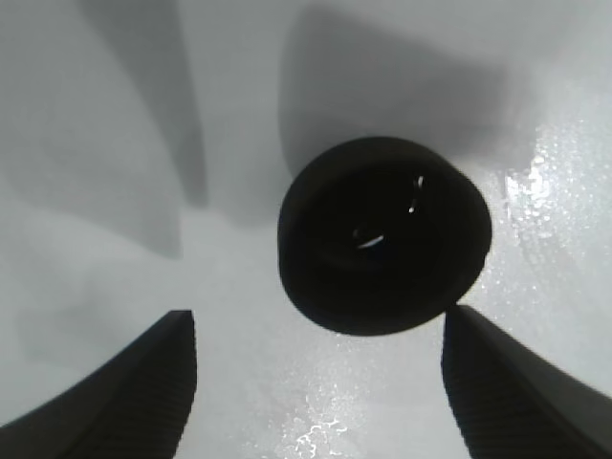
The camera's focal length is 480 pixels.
[request] I want to know how far the spot at pixel (x=262, y=263) is from the camera. Use a full sentence.
[reply] The distance from the camera to the spot at pixel (x=262, y=263) is 169 mm.
[request] Quick check: how far is the teacup at (x=383, y=235) from the spot at pixel (x=322, y=163)? Use a full sentence.
[reply] The real-world distance between the teacup at (x=383, y=235) and the spot at pixel (x=322, y=163) is approximately 29 mm.
[request] I'd like the distance from the camera to the spot at pixel (x=585, y=241). Use a full sentence.
[reply] The spot at pixel (x=585, y=241) has a depth from the camera of 153 mm.
[request] camera distance: the teacup at (x=383, y=235) less than the spot at pixel (x=152, y=250)? (Y/N)
[reply] Y
[request] Determine whether the spot at pixel (x=510, y=350) or the spot at pixel (x=280, y=50) is closer to the camera. Use a full sentence.
[reply] Between the spot at pixel (x=280, y=50) and the spot at pixel (x=510, y=350), the nearer to the camera turns out to be the spot at pixel (x=510, y=350).
[request] How far does the spot at pixel (x=588, y=123) lie from the point of view of this shot? Use a full sentence.
[reply] Looking through the camera, the spot at pixel (x=588, y=123) is about 138 mm away.
